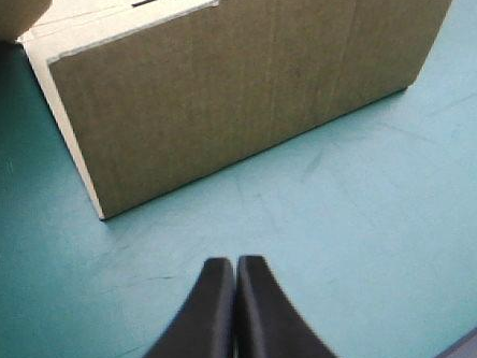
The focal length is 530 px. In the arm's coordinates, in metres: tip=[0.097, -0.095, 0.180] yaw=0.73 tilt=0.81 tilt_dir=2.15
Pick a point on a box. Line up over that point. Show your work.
Box: at (197, 45)
Spot straight below the gripper: (199, 344)
Error right in the picture ≈ -0.008 m
Error up in the picture ≈ 0.085 m
Picture right, in the arm's axes = (cos(yaw), sin(yaw)) = (cos(0.73), sin(0.73)) = (0.745, 0.667)
Picture up, in the arm's axes = (-sin(yaw), cos(yaw)) = (-0.667, 0.745)
Move = error right × picture right + error up × picture up = -0.008 × (0.745, 0.667) + 0.085 × (-0.667, 0.745) = (-0.063, 0.058) m
Goal = tip + move = (0.097, -0.095) + (-0.063, 0.058) = (0.034, -0.037) m
Length of the move = √((-0.063)² + 0.058²) = 0.086 m
Lined up before the move (within 0.02 m)? 0.086 ≥ 0.02, so no
